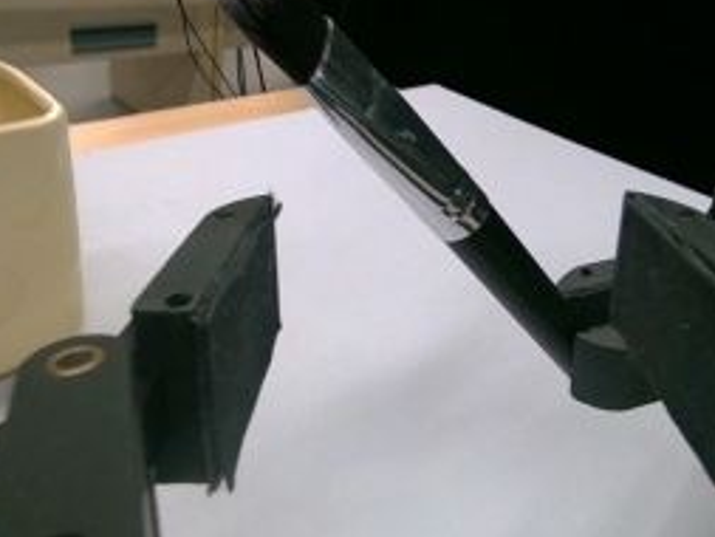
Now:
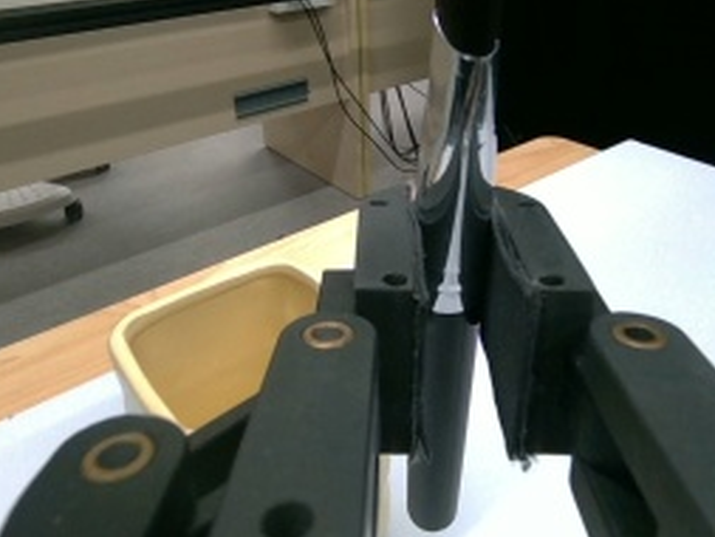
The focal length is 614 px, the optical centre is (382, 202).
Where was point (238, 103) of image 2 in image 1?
[76, 35]
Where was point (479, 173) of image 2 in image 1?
moved
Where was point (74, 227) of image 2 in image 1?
out of view
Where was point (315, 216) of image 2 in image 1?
hidden
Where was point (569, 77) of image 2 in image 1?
[419, 58]
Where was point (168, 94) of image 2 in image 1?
out of view
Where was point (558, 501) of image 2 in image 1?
hidden
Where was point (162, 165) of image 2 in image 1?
out of view
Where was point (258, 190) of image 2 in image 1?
hidden
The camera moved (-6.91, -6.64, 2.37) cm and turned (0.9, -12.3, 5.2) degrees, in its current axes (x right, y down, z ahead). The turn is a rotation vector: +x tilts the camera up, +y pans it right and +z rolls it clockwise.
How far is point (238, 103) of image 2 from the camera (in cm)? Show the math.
Same point in image 1: (76, 35)
Lens distortion: small
Corrected for the turn = (76, 35) rotated by (-0.9, 12.3, -5.2) degrees = (215, 78)
Parallax in y = 78 - 103 = -25 px
Pixels from centre = 78 - 202 = -124 px
Depth = (focal length × move down - pixels from centre × move ahead) / parallax = (614 × (-6.64) - (-124) × 2.37) / (-25) = (-4076.96 - (-293.88)) / (-25) = -3783.08 / (-25) = 151.3 cm
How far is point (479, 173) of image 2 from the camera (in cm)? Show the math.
Same point in image 1: it moved, so can't triangulate
Depth by eye ≈ 9.0 cm
